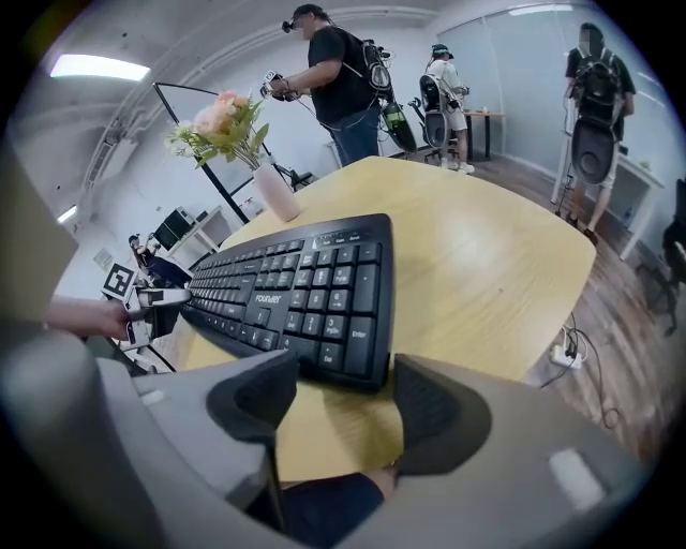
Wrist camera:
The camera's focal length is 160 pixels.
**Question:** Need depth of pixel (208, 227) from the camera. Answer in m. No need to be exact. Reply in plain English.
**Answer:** The camera is 2.6 m from pixel (208, 227).

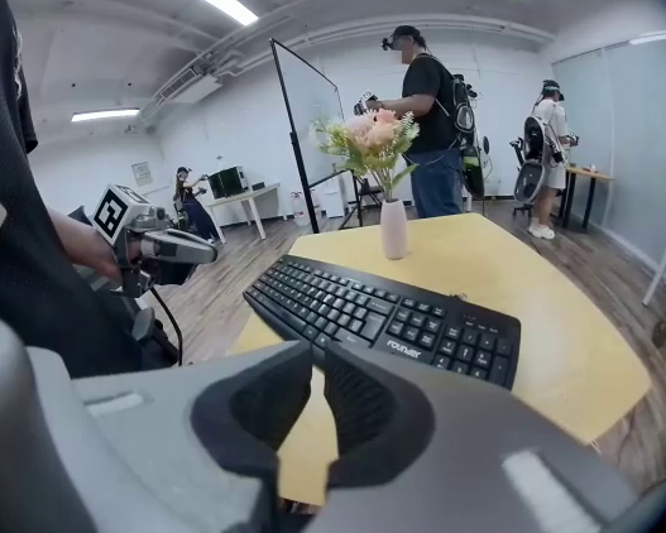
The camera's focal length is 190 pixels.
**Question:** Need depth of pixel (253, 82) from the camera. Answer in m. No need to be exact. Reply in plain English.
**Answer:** The camera is 2.2 m from pixel (253, 82).

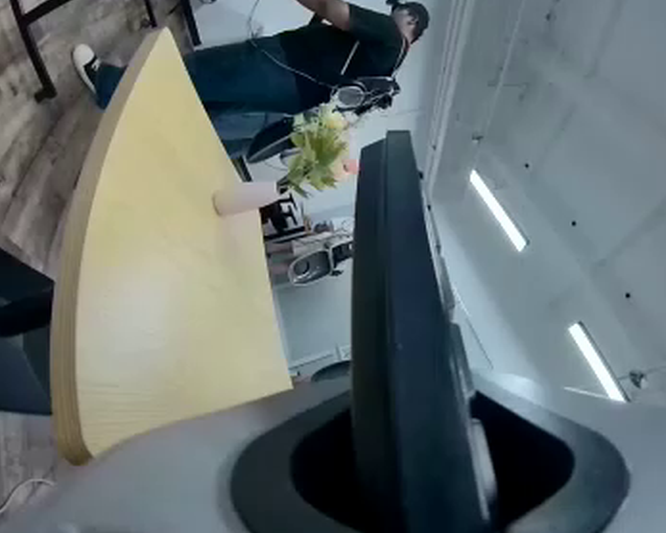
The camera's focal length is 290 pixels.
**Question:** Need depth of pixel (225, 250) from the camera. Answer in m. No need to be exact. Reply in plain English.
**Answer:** The camera is 0.6 m from pixel (225, 250).

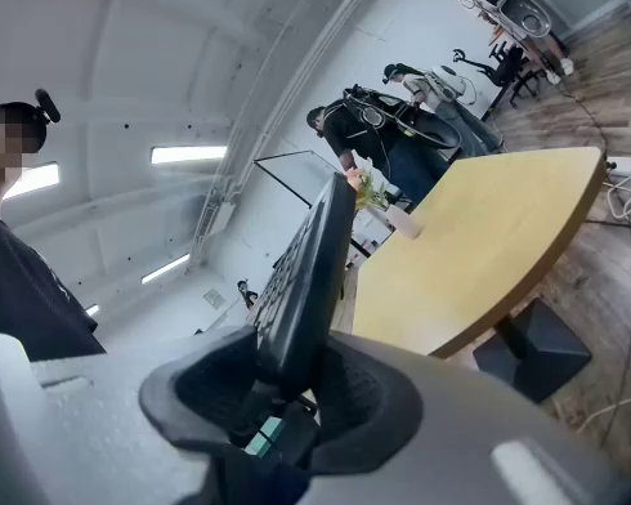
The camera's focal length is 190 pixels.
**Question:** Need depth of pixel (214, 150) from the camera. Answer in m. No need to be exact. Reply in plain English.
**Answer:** The camera is 2.4 m from pixel (214, 150).

